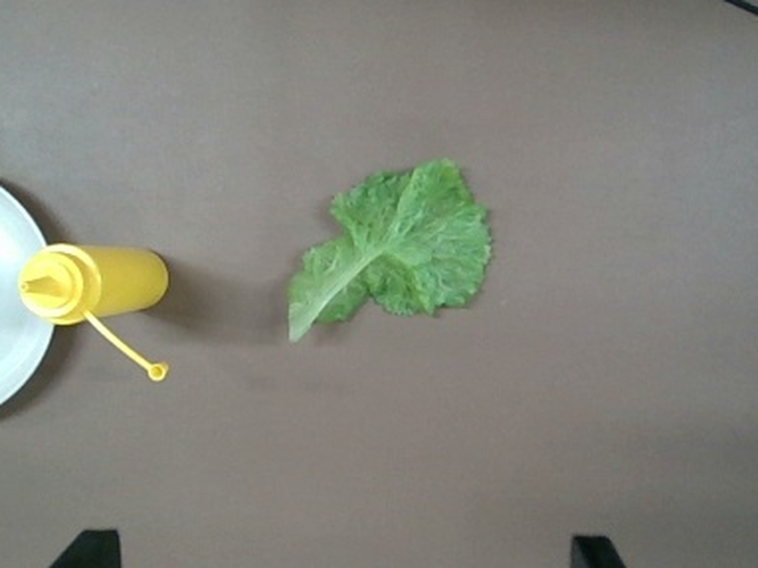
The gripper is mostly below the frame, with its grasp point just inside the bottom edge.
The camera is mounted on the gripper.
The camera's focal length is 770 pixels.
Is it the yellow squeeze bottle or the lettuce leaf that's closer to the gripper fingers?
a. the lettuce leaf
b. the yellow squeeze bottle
b
